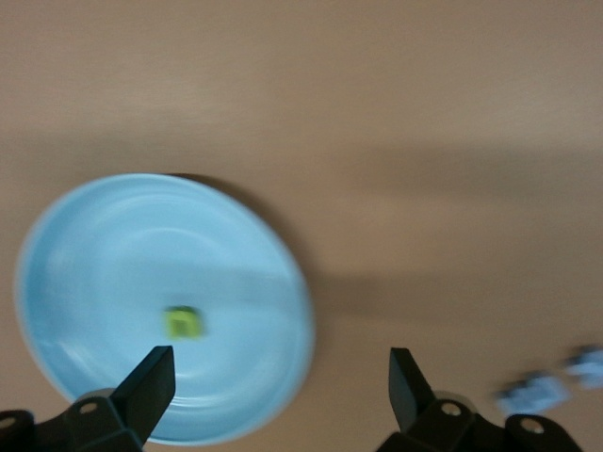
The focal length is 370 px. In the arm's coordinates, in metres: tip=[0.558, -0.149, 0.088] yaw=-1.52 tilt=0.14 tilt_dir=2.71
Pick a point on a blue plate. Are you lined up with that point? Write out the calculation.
Blue plate: pixel (104, 265)
Where the gripper would land: (295, 305)
Offset right in the image ~ -0.140 m
Offset up in the image ~ 0.018 m
Image right, in the arm's axes = (cos(yaw), sin(yaw)) = (cos(-1.52), sin(-1.52)) = (0.051, -0.999)
Image up, in the arm's axes = (-sin(yaw), cos(yaw)) = (0.999, 0.051)
Move = offset right * image right + offset up * image up = -0.140 * (0.051, -0.999) + 0.018 * (0.999, 0.051) = (0.011, 0.141) m
Goal = tip + move = (0.558, -0.149) + (0.011, 0.141) = (0.569, -0.008) m
Distance to move = sqrt(0.011**2 + 0.141**2) = 0.141 m
Lined up (within 0.02 m)? 0.141 >= 0.02, so no
